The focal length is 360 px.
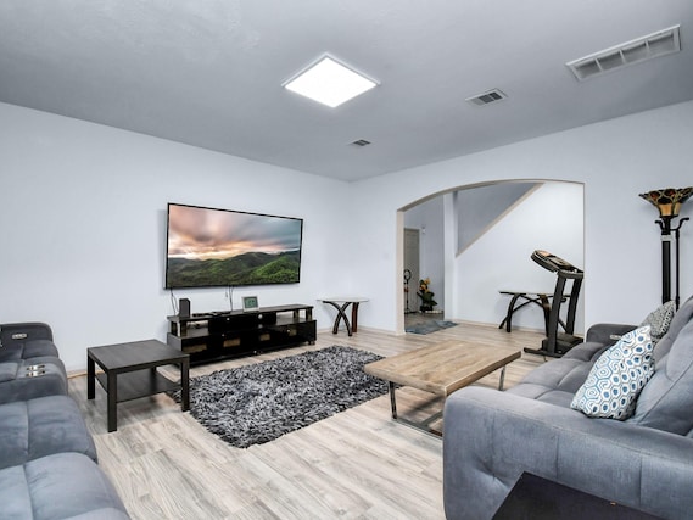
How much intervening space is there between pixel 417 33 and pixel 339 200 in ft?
13.8

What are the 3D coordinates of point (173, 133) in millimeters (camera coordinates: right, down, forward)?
(-2031, -1485, 4142)

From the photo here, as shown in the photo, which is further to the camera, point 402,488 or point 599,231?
point 599,231

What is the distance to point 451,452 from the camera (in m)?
1.52

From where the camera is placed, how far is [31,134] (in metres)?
3.48

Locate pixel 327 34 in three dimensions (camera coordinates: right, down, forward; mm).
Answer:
(-130, -1472, 2332)

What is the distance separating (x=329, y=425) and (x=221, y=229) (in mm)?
3081

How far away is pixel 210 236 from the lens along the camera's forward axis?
15.1 ft

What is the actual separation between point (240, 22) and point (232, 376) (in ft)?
9.94

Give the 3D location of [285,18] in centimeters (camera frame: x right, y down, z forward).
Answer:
(-37, -147, 218)

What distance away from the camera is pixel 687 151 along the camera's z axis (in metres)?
3.46

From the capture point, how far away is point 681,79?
3030 mm

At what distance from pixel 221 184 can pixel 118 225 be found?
54.9 inches

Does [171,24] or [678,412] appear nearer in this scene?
[678,412]

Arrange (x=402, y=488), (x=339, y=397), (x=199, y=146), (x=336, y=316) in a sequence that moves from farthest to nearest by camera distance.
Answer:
1. (x=336, y=316)
2. (x=199, y=146)
3. (x=339, y=397)
4. (x=402, y=488)

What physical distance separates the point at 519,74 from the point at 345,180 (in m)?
3.95

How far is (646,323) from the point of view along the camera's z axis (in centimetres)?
272

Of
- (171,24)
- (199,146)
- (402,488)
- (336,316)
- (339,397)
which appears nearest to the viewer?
(402,488)

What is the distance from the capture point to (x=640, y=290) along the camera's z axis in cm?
370

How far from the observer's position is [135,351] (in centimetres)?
293

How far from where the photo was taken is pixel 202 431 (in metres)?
2.47

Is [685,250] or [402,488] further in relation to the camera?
[685,250]

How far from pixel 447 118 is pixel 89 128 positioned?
3831mm
